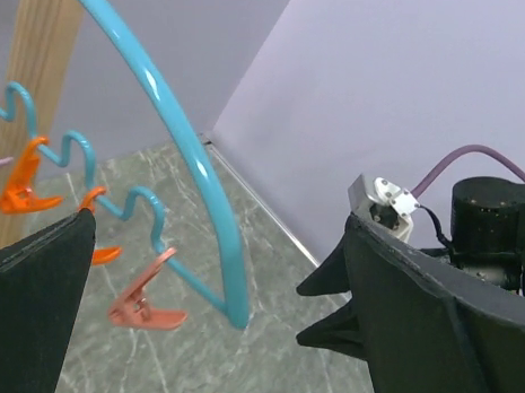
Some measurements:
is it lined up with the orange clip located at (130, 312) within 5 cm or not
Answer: Nope.
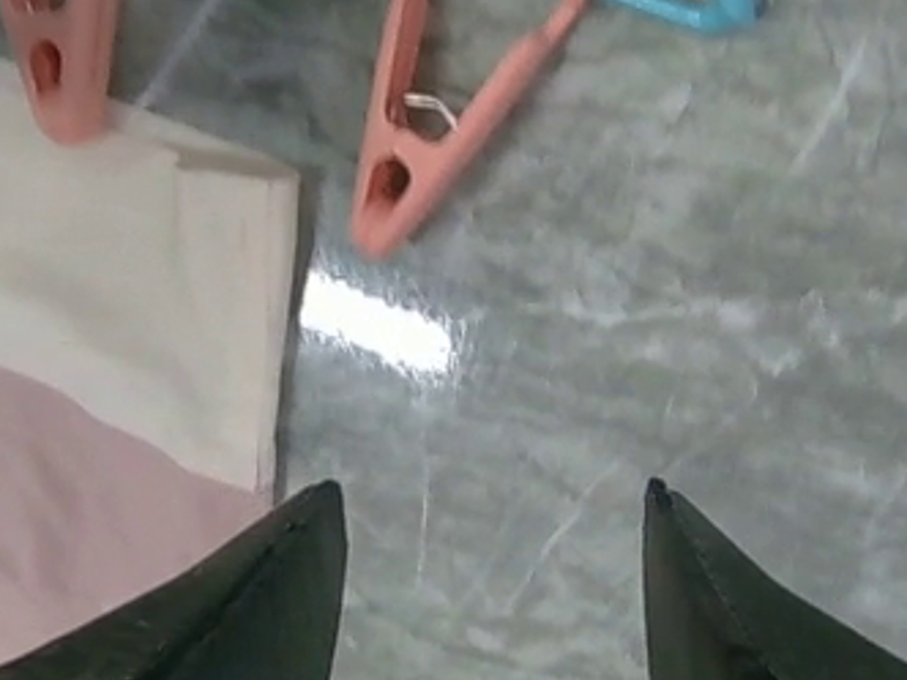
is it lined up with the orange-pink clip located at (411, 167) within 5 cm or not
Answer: Yep.
